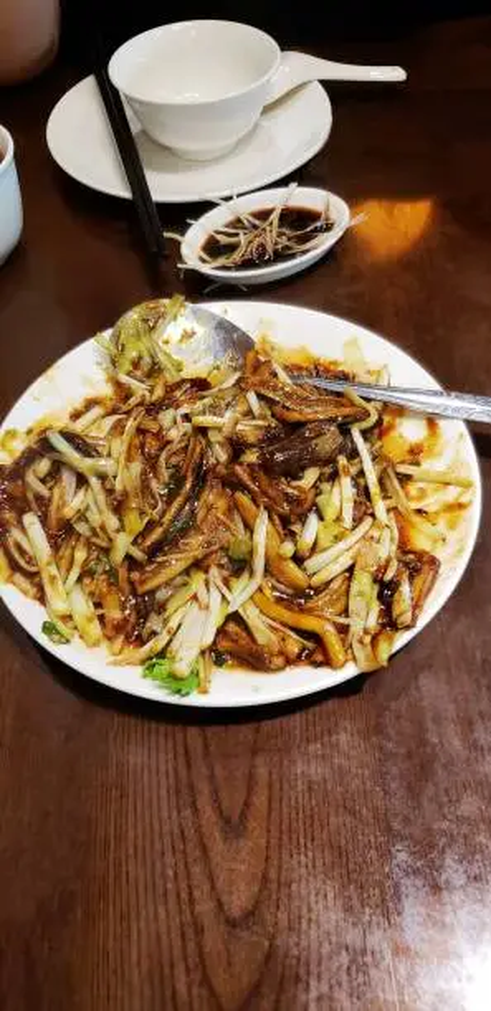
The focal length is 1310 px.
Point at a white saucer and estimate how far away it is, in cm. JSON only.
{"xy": [176, 174], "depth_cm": 77.4}
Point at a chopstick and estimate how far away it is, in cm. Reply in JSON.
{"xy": [129, 159], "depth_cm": 74.0}
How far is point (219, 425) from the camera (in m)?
0.606
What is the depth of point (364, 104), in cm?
83.2
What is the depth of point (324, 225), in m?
0.720
